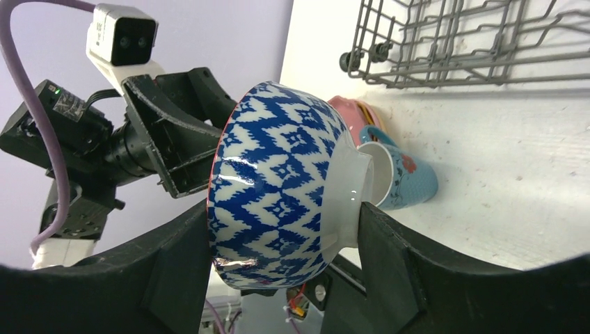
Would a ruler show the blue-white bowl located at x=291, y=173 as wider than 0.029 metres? Yes
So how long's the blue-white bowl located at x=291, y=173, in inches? 3.6 inches
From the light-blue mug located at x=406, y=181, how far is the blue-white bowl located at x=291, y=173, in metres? 0.261 metres
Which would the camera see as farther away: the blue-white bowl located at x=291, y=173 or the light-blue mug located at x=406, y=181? The light-blue mug
